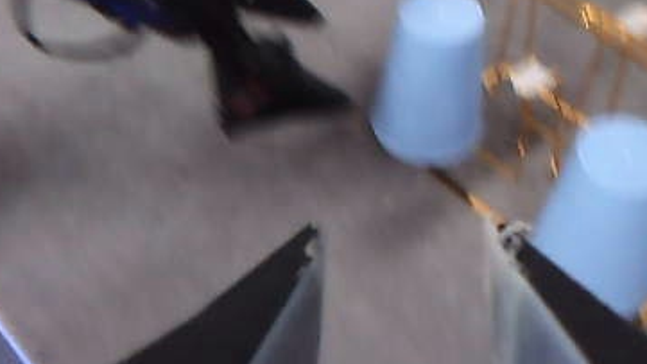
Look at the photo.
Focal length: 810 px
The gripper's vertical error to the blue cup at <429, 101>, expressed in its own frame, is 0.129 m down.
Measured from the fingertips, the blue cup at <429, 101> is 0.412 m away.
